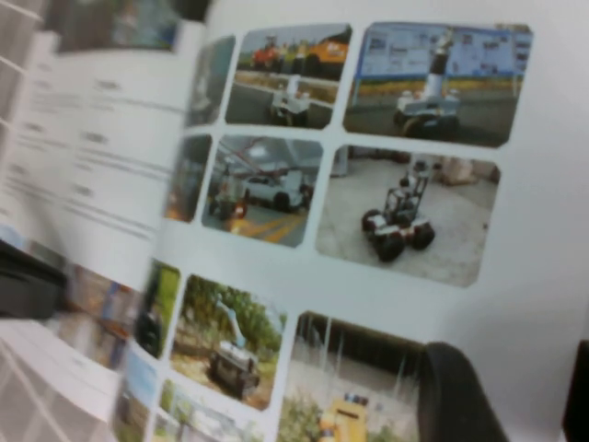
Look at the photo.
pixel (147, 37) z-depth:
27.3 centimeters
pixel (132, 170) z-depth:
26.7 centimeters
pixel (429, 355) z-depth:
10.7 centimeters
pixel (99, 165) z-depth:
28.0 centimeters
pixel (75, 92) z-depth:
30.3 centimeters
